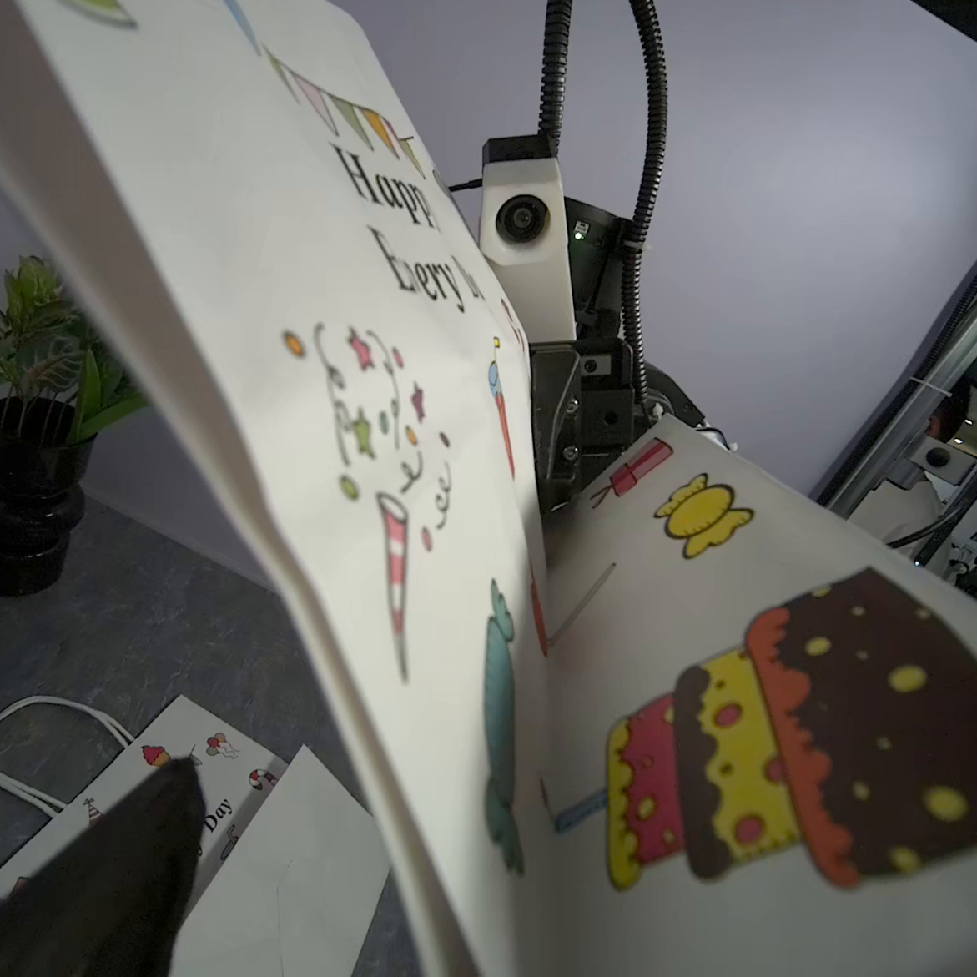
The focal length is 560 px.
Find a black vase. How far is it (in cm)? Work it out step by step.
Location: (22, 502)
Endpoints: (12, 595), (36, 400)
Size in the image = sqrt((36 - 12)^2 + (595 - 400)^2) = 196 px
True size ≈ 19.6 cm
Depth = focal length * true size / size in the image = 560 * 19.6 / 196 = 56.0 cm
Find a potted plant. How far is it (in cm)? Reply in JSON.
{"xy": [34, 349], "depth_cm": 53.4}
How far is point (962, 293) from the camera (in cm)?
65.8
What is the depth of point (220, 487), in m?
0.05
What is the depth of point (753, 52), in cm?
60.8
